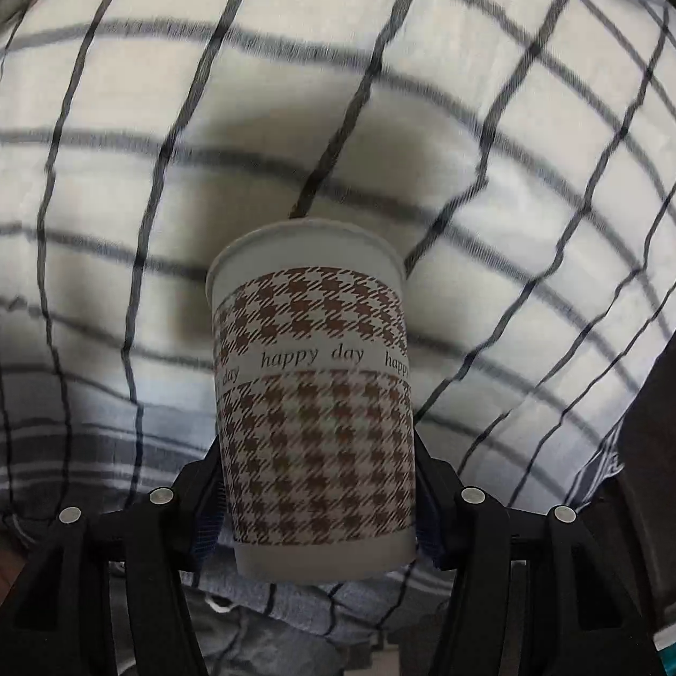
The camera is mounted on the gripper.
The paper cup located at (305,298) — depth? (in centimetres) It's roughly 8.1 cm from the lens.
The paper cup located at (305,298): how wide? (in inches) Best guess: 2.1 in.
